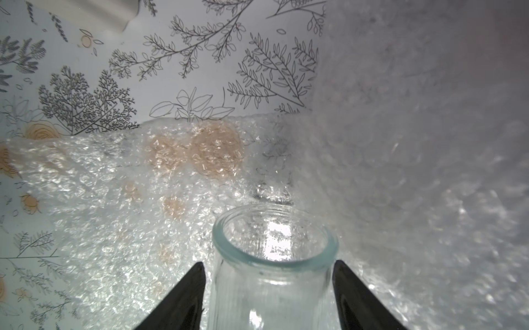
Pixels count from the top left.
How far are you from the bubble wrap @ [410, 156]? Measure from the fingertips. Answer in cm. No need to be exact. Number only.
11

